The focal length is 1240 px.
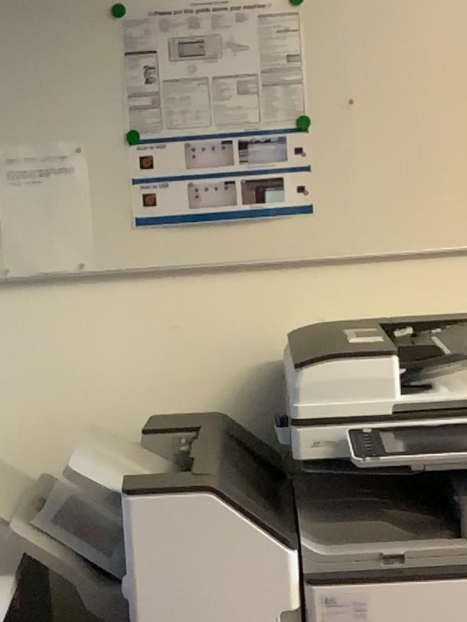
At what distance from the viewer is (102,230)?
9.25ft

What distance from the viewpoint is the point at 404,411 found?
2.36 metres

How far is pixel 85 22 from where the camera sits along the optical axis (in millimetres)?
2753

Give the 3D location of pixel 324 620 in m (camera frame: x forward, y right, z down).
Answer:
(2.26, 0.16, 0.56)

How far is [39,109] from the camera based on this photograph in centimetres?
278

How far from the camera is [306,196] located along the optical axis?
9.25 feet

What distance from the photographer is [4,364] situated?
113 inches

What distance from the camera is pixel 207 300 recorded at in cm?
286

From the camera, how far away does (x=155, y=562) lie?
7.36 ft

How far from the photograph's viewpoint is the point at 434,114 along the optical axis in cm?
280

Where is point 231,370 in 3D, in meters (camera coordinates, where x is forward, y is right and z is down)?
(2.89, -0.01, 0.14)
